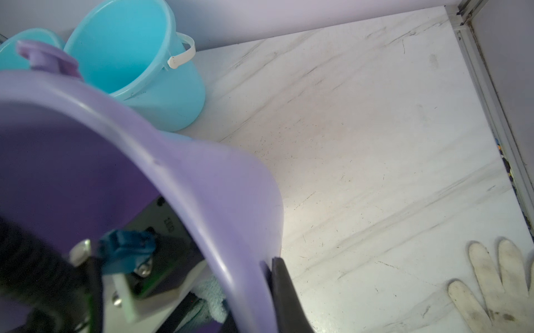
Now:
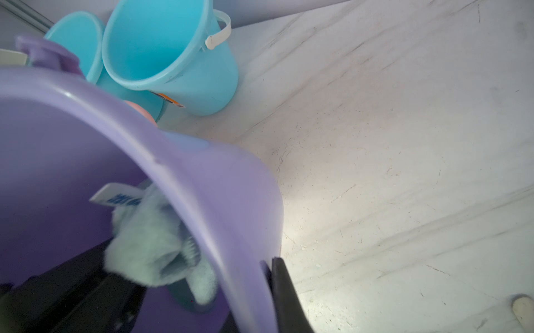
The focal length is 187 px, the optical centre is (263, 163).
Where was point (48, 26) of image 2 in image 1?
[1, 41]
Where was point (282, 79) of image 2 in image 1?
[247, 97]
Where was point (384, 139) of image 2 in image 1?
[337, 149]
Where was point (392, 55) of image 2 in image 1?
[340, 78]
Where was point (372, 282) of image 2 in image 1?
[334, 283]
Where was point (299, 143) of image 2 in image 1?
[264, 155]
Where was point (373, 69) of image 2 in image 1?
[325, 89]
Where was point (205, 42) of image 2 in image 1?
[168, 61]
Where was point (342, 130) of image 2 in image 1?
[301, 142]
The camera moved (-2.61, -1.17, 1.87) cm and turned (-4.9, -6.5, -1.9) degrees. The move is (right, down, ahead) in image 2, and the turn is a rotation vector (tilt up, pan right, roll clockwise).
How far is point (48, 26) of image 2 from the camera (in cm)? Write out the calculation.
Match in image 1: (1, 41)
Lens distortion: small, but non-square pixels can throw off triangulation
Estimated depth ~ 51.3 cm
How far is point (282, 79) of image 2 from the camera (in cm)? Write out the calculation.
Match in image 1: (247, 97)
Lens distortion: small, but non-square pixels can throw off triangulation
Estimated depth ~ 42.6 cm
